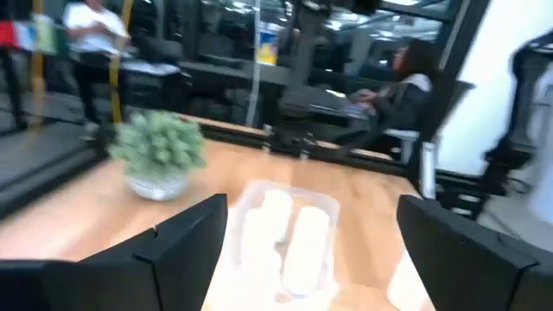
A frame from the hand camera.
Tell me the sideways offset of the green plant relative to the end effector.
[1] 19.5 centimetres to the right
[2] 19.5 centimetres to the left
2

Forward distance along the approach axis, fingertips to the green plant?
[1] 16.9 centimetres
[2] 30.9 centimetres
2

